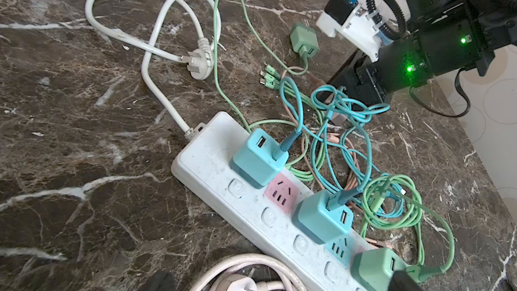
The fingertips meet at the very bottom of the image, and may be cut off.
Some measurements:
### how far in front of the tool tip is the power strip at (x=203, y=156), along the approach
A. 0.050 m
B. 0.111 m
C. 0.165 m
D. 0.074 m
C.

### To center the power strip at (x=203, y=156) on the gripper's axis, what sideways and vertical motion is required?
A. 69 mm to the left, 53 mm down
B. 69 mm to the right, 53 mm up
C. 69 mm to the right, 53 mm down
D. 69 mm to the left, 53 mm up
A.

